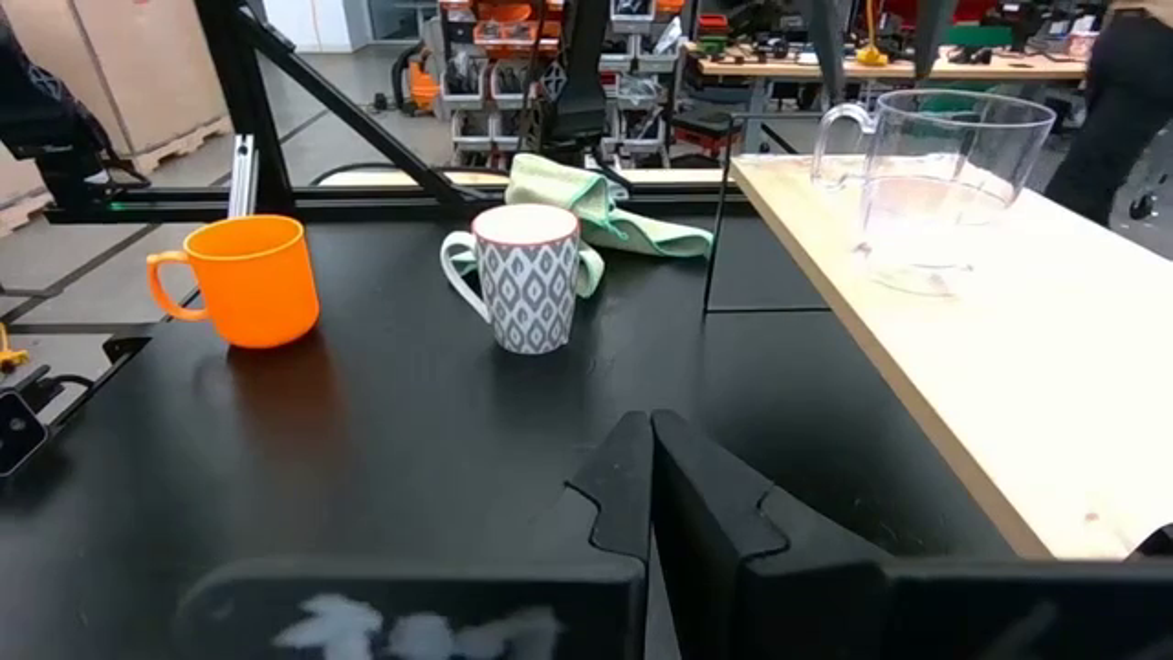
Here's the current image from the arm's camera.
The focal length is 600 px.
(1) Any idea how wide the orange mug located at column 275, row 292 is (meters)? No need to be exact.
Solution: 0.13
(2) Measure the orange mug located at column 275, row 292 to the cup located at column 523, row 239, straight line. Use meters. No need to be exact.
Solution: 0.21
(3) From the camera, how far is the cup located at column 523, row 239 (meters)? No need to be exact.
Solution: 0.44
(4) In terms of distance to the camera, which is greater: the orange mug located at column 275, row 292 or the green cloth located at column 552, row 184?
Solution: green cloth
